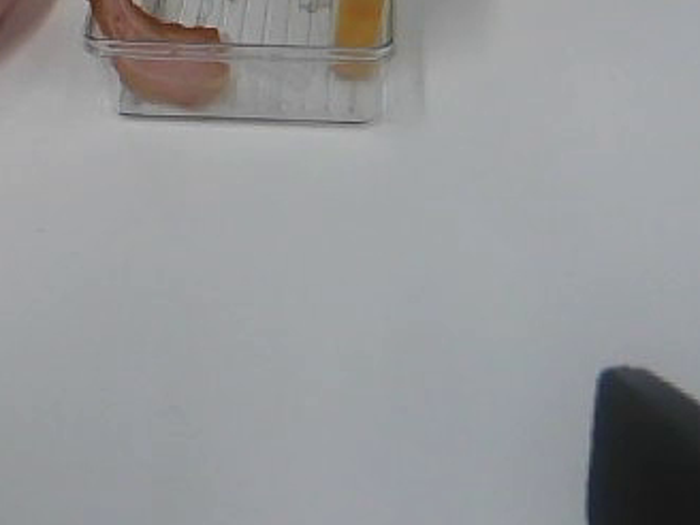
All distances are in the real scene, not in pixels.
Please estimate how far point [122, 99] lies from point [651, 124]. 23.5 cm.
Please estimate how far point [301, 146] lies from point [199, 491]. 16.4 cm.
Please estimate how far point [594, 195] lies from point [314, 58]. 13.0 cm.
